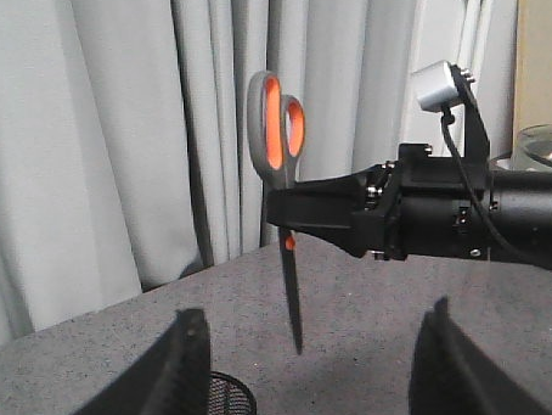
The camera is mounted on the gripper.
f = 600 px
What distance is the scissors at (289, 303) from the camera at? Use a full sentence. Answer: The range from the camera to the scissors at (289, 303) is 400 mm.
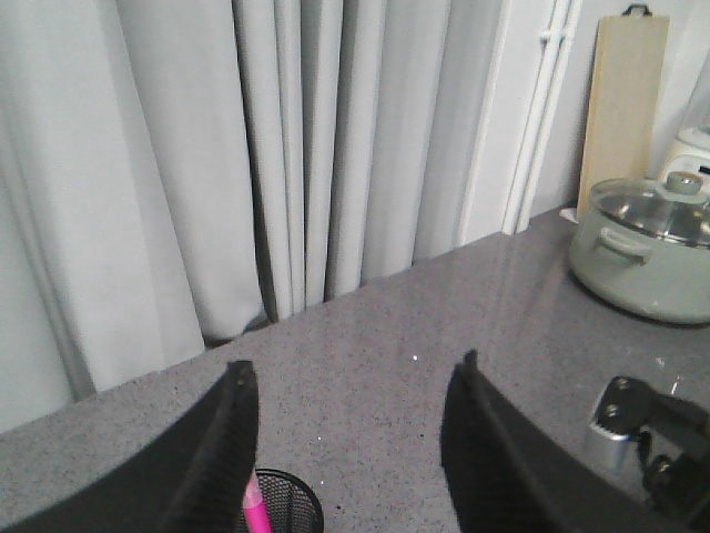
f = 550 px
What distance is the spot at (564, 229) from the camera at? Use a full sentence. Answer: The range from the camera to the spot at (564, 229) is 1068 mm.
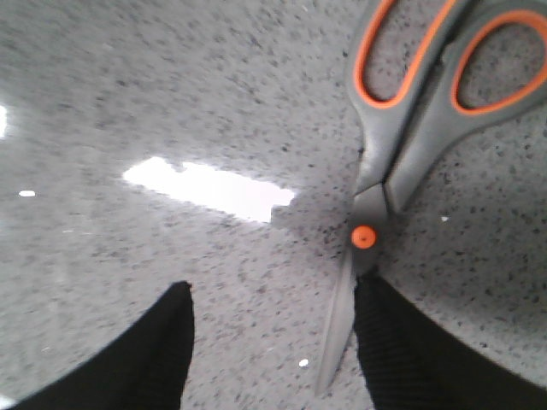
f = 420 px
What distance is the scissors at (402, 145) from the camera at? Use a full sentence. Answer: The range from the camera to the scissors at (402, 145) is 176 mm.
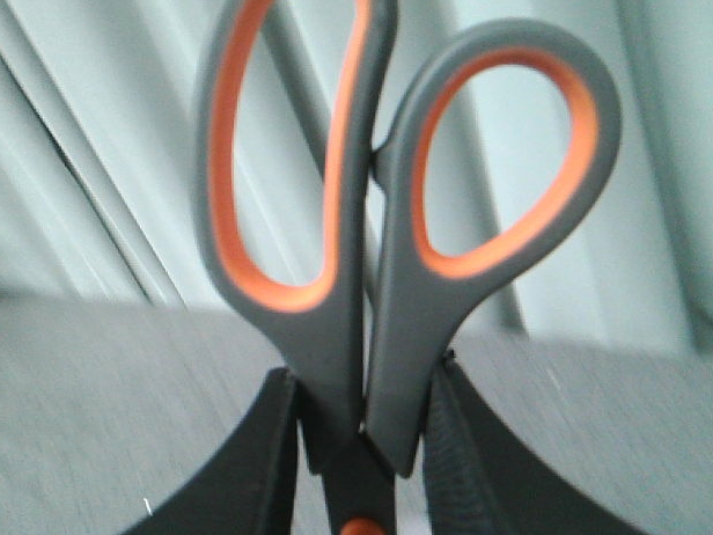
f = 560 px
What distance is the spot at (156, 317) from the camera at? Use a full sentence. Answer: The range from the camera to the spot at (156, 317) is 708 mm.
